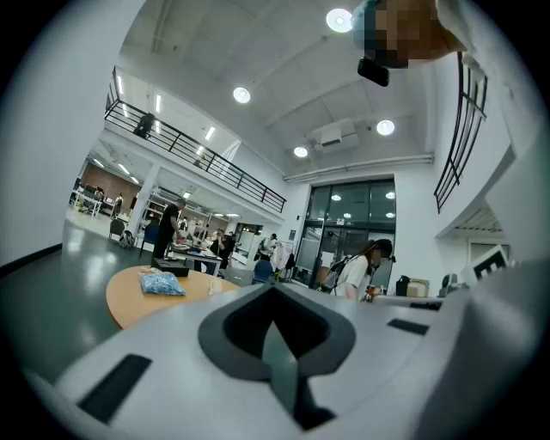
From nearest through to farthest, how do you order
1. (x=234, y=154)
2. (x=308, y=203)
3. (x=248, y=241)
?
(x=234, y=154) → (x=308, y=203) → (x=248, y=241)

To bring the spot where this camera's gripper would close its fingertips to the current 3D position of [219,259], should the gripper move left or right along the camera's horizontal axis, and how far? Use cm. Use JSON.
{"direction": "left", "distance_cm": 88.9}

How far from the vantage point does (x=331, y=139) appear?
3341 mm

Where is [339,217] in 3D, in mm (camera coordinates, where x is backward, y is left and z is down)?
(-4603, -2472, -87)

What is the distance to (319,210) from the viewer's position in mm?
5329

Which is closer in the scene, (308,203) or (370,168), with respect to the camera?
(370,168)

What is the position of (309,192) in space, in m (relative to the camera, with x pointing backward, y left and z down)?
(-5.747, -1.613, -1.288)

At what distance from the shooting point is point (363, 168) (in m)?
4.045

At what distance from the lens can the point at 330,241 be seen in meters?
4.548

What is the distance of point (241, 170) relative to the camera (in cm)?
456.1

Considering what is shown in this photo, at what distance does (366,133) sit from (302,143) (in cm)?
260.6

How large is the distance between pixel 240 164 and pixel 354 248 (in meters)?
5.142

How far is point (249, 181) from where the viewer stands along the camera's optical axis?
489.9cm

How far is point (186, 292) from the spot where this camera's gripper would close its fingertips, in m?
0.887

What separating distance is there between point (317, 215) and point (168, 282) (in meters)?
5.341

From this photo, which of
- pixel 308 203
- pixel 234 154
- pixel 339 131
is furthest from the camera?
pixel 308 203

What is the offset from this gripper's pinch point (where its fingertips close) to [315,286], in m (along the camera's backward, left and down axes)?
(-4.258, -1.516, 2.407)

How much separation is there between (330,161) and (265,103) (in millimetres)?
3421

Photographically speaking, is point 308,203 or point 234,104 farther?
point 308,203

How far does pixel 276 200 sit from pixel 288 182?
4.260 ft

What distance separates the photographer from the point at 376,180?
398.4 centimetres

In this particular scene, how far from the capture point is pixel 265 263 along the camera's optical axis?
300.8 cm

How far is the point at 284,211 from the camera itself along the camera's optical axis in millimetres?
6275

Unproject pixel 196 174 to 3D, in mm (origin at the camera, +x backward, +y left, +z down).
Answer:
(-3387, 2309, -1342)

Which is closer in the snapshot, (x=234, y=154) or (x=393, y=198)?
(x=393, y=198)

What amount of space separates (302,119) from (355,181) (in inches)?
123.76

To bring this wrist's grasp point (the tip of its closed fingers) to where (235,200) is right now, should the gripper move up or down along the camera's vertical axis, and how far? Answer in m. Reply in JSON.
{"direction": "up", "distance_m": 0.733}
